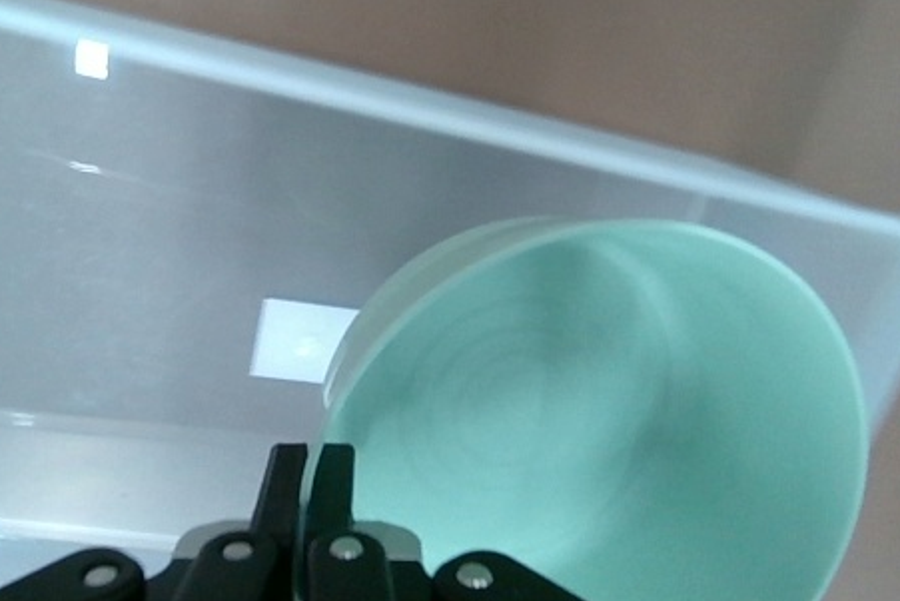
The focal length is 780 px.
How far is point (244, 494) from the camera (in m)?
0.329
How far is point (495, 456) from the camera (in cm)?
19.4
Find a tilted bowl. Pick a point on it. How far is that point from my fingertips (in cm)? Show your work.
Where the fingertips would meet: pixel (310, 489), depth ≈ 16.4 cm
Tilted bowl: pixel (611, 428), depth ≈ 19.9 cm
Ahead = object depth - fingertip depth = 19.9 - 16.4 = 3.5 cm
Right of the fingertips ≈ 7.5 cm
Down from the fingertips ≈ -0.2 cm
Total distance = √(ahead² + right² + down²) = √(3.5² + 7.5² + (-0.2)²) = 8.3 cm
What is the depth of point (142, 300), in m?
0.296
